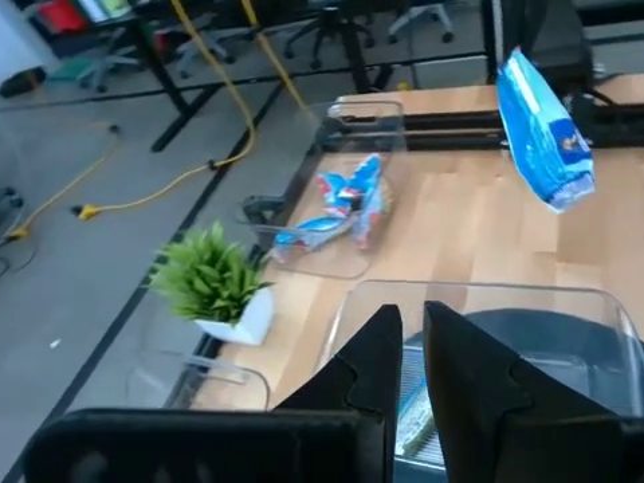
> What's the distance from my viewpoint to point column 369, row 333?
From the viewpoint of this photo, point column 369, row 333 is 85 mm away.
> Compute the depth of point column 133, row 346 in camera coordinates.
Judging by eye, point column 133, row 346 is 1807 mm from the camera.
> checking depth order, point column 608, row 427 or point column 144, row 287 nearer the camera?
In the depth comparison of point column 608, row 427 and point column 144, row 287, the closer one is point column 608, row 427.
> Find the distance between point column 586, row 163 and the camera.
Point column 586, row 163 is at a depth of 238 mm.
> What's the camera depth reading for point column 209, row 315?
Measured from the camera, point column 209, row 315 is 488 mm away.
